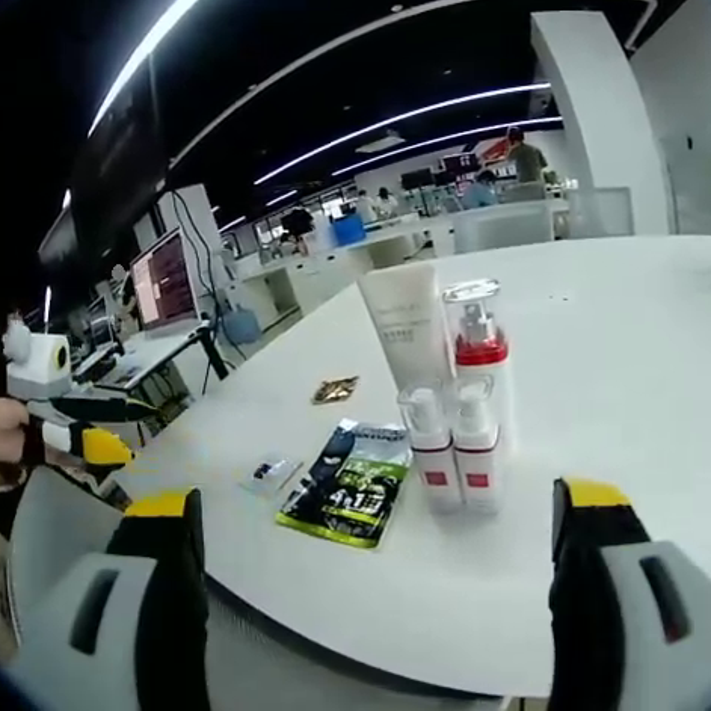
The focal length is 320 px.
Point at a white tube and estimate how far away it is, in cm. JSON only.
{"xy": [400, 295], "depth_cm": 21.5}
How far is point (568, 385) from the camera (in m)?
0.316
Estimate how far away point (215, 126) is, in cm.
255.8
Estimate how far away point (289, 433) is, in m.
0.406
